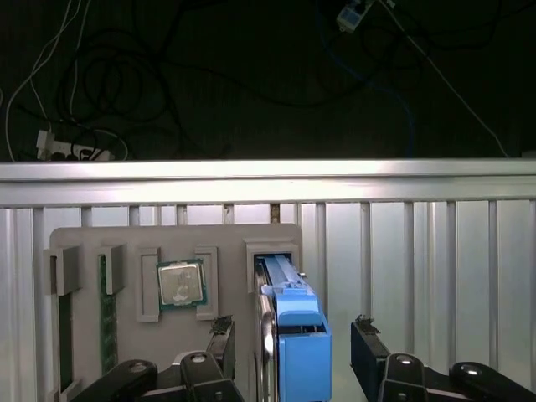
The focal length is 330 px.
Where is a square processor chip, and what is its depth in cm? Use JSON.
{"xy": [180, 283], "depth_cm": 26.0}
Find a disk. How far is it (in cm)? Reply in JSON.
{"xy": [297, 336], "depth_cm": 12.8}
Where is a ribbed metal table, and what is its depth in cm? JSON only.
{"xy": [419, 276], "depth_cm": 29.4}
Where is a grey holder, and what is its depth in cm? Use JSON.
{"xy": [83, 239], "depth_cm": 26.5}
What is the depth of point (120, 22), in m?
1.060
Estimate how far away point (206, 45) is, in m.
1.073
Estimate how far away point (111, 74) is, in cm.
106.3
